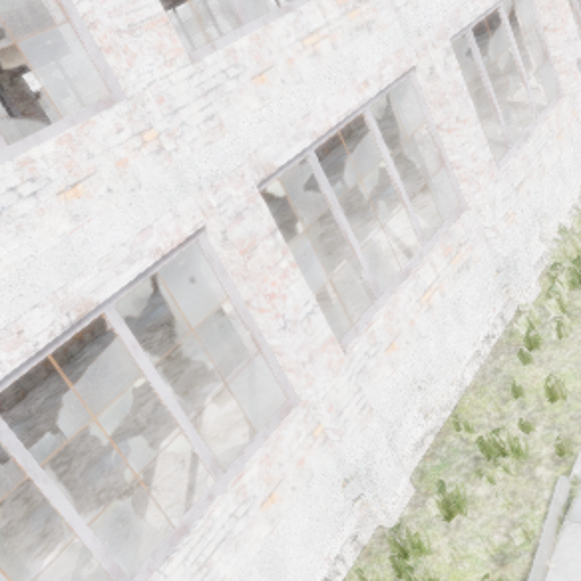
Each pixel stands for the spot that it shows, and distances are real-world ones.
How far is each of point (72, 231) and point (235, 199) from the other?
164 centimetres

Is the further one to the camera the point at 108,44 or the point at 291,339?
the point at 291,339

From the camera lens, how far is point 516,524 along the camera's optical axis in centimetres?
637

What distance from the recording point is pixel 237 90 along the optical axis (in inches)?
259

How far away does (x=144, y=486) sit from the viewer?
8289mm

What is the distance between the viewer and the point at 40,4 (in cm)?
1239

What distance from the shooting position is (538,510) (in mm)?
6588

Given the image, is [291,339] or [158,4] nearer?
[158,4]

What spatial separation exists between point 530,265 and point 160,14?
7.00m

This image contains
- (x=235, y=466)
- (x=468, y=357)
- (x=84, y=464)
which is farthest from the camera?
(x=84, y=464)

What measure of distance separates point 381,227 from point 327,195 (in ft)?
18.7

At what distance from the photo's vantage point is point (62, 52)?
16.6 metres

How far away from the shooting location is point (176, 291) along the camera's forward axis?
1649 centimetres

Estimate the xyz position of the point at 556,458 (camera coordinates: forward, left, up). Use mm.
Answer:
(7116, -2940, -1891)

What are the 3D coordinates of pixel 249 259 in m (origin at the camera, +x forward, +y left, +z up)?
(6.19, 0.41, 0.28)

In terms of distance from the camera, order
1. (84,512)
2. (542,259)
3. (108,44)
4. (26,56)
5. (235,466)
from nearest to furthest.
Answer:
(108,44) < (235,466) < (84,512) < (542,259) < (26,56)

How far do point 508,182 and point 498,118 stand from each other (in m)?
1.10

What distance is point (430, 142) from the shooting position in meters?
9.50

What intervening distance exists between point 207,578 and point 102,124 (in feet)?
13.6

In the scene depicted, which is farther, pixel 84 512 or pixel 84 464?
pixel 84 464

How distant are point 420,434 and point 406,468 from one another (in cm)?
51

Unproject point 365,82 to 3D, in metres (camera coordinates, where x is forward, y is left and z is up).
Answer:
(8.08, -0.90, 2.53)

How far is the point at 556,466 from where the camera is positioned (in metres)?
7.01
